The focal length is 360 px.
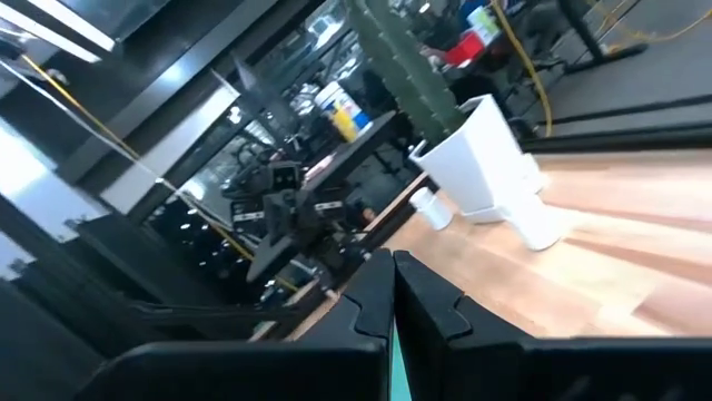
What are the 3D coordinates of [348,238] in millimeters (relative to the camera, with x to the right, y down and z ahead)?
(-30, 85, 810)

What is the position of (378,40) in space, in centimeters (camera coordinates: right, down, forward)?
(2.2, -21.3, 47.9)

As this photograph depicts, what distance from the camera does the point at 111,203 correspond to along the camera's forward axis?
3.125 m

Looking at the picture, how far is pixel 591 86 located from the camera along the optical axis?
2934mm

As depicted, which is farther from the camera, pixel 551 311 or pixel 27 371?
pixel 27 371

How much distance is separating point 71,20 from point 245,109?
77.82 inches

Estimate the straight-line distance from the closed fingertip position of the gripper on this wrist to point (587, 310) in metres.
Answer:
0.274

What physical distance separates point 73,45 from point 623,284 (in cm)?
197.8

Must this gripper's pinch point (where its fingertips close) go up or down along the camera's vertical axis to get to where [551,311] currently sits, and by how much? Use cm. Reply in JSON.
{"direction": "down", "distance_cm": 8.3}

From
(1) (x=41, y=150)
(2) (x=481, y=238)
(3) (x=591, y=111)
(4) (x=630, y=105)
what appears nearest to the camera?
(2) (x=481, y=238)

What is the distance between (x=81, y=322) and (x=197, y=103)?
194.5 cm

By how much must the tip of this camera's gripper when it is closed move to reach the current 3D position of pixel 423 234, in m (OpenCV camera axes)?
(0.102, 0.043, 0.555)

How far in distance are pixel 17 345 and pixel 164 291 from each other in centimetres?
77.3

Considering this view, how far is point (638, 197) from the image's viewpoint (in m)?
0.359

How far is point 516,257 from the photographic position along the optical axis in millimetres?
424

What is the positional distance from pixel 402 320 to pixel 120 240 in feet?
9.833

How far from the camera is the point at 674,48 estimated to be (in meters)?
2.437

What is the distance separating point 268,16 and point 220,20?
468mm

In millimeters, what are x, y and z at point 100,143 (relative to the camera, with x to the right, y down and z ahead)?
(-2192, -483, 2986)

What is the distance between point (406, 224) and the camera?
76.6 centimetres

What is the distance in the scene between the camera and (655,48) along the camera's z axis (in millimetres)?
2646

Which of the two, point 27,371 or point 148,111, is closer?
point 27,371

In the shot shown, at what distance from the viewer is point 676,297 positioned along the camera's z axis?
0.847 ft

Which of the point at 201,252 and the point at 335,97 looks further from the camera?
the point at 201,252

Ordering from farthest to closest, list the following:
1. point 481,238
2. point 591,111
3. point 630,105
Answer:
point 591,111
point 630,105
point 481,238

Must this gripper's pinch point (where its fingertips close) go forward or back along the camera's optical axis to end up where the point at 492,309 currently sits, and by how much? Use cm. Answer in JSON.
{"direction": "forward", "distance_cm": 27.7}

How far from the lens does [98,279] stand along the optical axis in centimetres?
67.7
